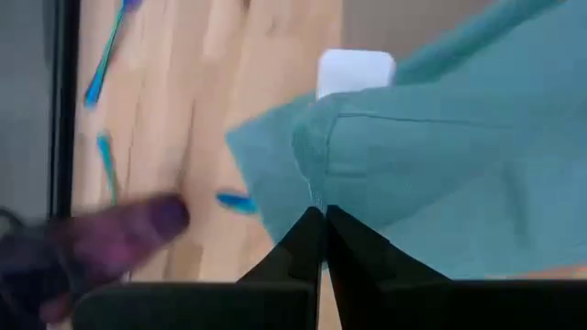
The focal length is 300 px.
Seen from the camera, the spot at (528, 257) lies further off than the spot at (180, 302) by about 226 millimeters.
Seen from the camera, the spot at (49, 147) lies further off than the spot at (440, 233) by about 136 millimeters.
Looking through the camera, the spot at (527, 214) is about 254 millimeters away.
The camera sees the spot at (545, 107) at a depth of 236 millimeters.
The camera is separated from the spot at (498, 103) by 243 millimeters.
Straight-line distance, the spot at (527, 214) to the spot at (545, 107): 90 millimeters.
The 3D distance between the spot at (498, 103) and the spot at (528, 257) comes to 140 millimeters.
